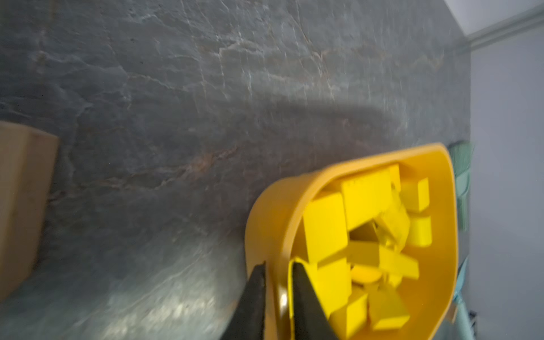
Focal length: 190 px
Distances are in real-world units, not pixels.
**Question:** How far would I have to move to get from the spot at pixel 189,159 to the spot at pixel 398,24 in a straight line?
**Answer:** About 0.347 m, straight-line.

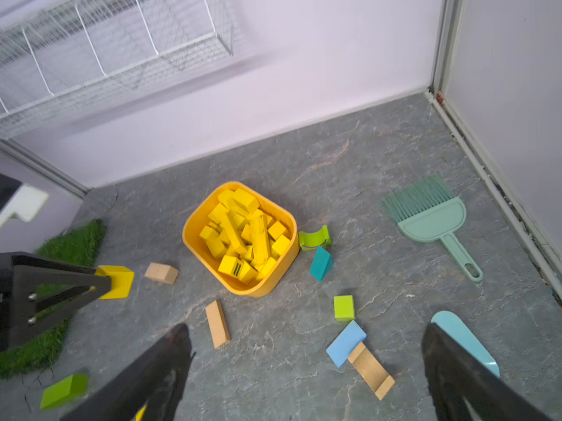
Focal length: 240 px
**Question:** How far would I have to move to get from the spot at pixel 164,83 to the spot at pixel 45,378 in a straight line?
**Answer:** About 0.636 m, straight-line.

